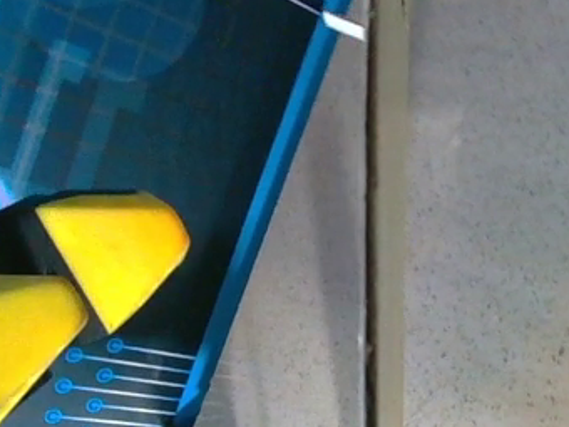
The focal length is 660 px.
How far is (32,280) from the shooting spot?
7.60 inches

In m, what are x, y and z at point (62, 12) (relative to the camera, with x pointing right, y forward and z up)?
(-0.207, 0.654, 0.190)

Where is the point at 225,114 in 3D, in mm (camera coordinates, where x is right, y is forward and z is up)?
(-63, 743, 109)

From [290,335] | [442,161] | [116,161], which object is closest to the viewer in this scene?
[442,161]

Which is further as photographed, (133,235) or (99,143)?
(99,143)

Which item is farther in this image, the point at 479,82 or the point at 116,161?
the point at 116,161

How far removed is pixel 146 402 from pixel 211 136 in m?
0.320

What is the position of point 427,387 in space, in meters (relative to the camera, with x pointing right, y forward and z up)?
(0.099, 0.443, -0.121)

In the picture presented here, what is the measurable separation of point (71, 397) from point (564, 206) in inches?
22.83

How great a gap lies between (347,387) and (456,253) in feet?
0.481

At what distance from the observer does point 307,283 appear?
612 mm

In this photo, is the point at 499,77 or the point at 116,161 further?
the point at 116,161

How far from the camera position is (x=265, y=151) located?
0.773m

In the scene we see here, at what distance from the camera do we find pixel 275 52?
0.750 m

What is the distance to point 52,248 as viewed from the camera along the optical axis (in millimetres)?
270

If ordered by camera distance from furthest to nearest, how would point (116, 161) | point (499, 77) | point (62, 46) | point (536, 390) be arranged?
1. point (116, 161)
2. point (62, 46)
3. point (499, 77)
4. point (536, 390)

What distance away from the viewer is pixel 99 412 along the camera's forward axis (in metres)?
0.764

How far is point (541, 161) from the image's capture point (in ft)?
1.345

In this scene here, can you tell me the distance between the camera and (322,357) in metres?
0.559

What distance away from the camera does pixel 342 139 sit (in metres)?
0.628

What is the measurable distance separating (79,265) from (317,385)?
330mm

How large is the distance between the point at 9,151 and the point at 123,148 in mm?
106

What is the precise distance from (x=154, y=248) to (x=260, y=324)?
423 mm
